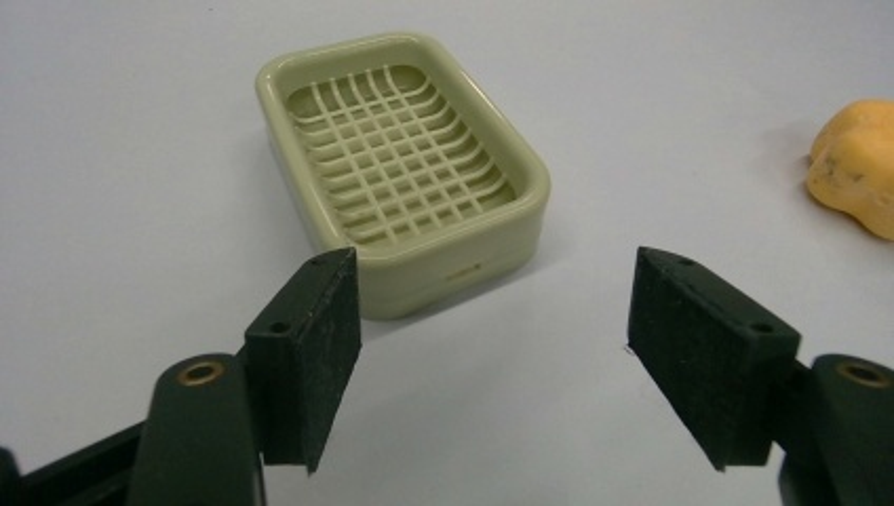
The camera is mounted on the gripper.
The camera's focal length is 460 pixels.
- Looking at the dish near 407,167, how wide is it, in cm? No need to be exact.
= 8
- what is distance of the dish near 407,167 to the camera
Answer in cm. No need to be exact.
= 19
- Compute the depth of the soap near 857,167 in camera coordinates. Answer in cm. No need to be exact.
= 18
